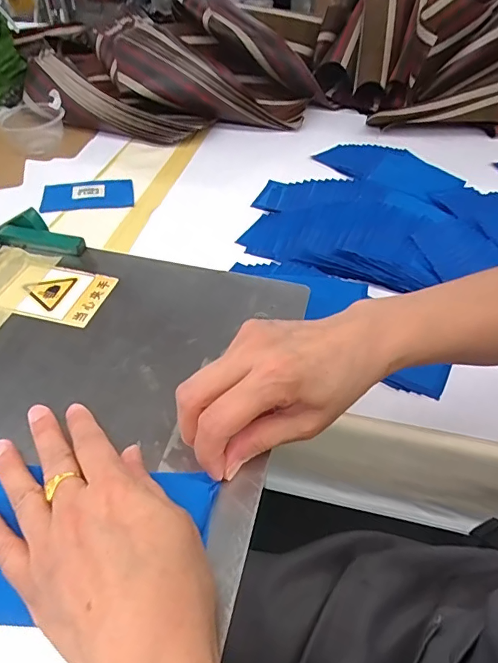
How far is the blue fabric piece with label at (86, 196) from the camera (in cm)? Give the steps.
Edges: (41, 199), (134, 193)
Actual span ≈ 14.6 cm
Span in the image = √((134 − 41)² + (199 − 193)²) = 93 px
Focal length ≈ 450 px
Distance = focal length × actual span ÷ span in the image = 450 × 14.6 ÷ 93 = 70.6 cm
